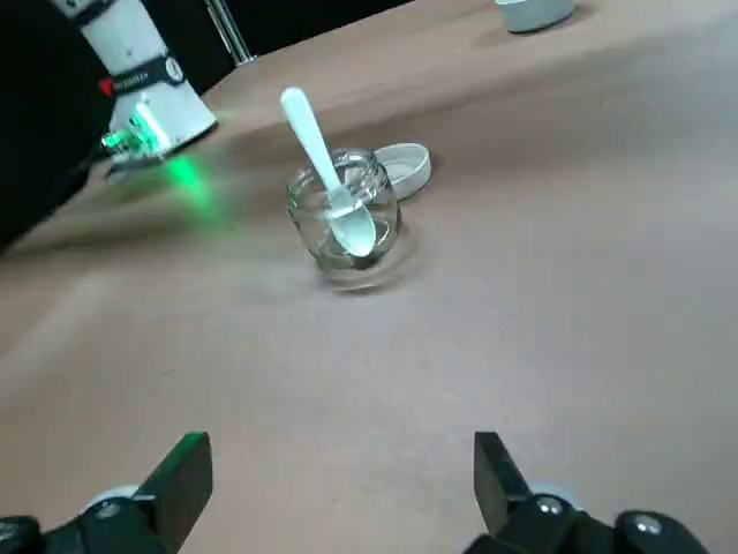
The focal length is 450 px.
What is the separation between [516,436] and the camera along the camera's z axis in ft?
0.68

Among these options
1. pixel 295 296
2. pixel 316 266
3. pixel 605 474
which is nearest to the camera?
pixel 605 474

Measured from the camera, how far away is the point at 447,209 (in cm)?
37.6

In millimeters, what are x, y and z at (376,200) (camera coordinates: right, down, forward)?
(5, -60, 344)

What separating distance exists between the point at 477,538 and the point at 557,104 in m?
0.47

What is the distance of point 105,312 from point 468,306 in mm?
364

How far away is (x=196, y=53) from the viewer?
3.968 ft

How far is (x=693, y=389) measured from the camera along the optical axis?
0.20m

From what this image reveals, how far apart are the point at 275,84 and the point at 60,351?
0.78m

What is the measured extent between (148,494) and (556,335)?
208mm

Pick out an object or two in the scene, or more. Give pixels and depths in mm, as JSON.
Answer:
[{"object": "pale mint-green plastic spoon", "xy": [325, 172], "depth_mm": 331}]

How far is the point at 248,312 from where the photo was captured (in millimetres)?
360

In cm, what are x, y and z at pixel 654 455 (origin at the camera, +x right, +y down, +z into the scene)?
(11.7, 7.2, 18.2)

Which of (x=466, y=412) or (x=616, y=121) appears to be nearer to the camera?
(x=466, y=412)

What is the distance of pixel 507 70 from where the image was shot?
57.7 cm

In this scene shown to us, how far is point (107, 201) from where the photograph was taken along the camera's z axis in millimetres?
743

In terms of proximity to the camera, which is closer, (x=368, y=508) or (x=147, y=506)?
(x=147, y=506)

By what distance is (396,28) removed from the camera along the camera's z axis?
1.02 metres
